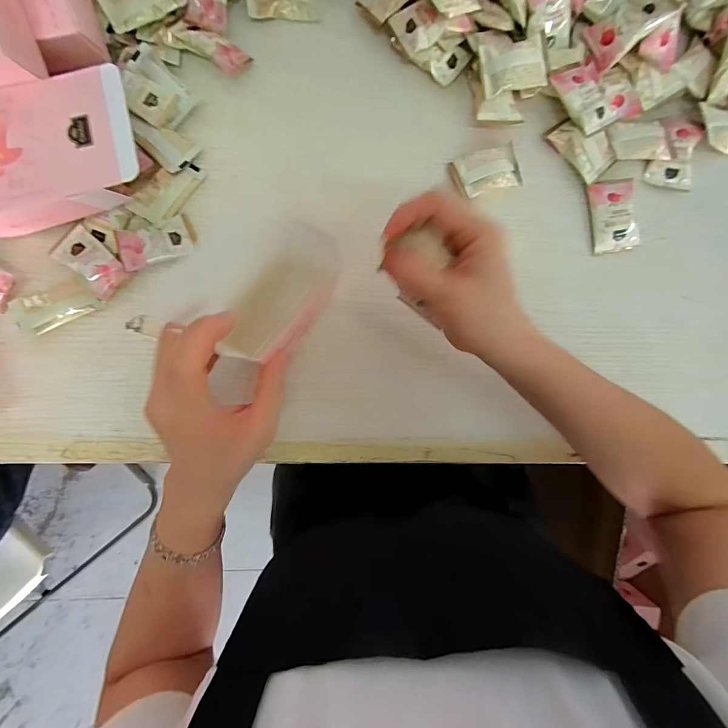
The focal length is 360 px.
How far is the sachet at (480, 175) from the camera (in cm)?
33.5
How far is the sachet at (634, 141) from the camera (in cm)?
33.6
